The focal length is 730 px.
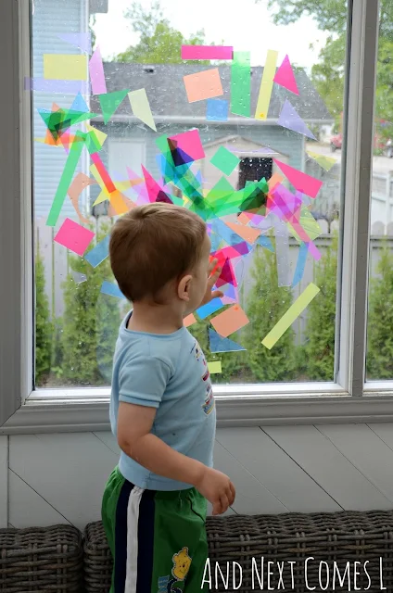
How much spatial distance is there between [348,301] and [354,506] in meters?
0.58

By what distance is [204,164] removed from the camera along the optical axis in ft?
6.45

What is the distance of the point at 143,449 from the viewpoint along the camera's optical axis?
4.65 ft

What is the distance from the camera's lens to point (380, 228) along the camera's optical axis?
2072 mm

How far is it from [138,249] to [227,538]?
829 mm

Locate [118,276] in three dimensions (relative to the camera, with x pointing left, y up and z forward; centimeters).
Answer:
(16, 4, 147)

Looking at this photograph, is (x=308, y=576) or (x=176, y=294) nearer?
(x=176, y=294)

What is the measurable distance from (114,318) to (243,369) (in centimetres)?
39

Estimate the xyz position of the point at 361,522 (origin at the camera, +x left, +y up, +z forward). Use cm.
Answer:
(-44, -60, 193)

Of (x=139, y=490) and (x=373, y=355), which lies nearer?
(x=139, y=490)

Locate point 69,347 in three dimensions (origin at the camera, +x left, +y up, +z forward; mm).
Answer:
(349, -141, 1989)

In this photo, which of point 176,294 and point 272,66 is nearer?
point 176,294

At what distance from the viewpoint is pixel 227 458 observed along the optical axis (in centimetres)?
198

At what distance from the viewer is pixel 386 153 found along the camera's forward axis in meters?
2.04

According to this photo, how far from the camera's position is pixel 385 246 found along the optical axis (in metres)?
2.08

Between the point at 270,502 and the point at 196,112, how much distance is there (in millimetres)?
1089

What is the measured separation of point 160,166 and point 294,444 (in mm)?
844

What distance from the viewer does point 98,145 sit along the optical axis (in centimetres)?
193

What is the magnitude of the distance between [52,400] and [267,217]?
2.51 feet

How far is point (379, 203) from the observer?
6.77 ft

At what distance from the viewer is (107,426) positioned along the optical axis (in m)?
1.93
